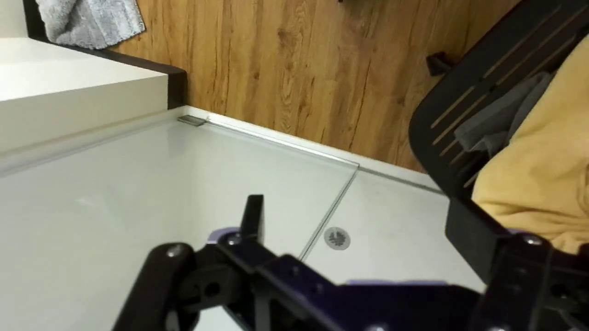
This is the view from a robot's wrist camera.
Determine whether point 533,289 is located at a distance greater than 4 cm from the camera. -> yes
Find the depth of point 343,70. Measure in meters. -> Maybe 1.310 m.
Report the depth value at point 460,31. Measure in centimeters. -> 110.3 cm from the camera.
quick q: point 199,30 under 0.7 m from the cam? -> no
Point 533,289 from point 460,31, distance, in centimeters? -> About 121.9 cm, straight-line.
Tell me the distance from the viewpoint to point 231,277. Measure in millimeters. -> It's roughly 112 mm from the lens.
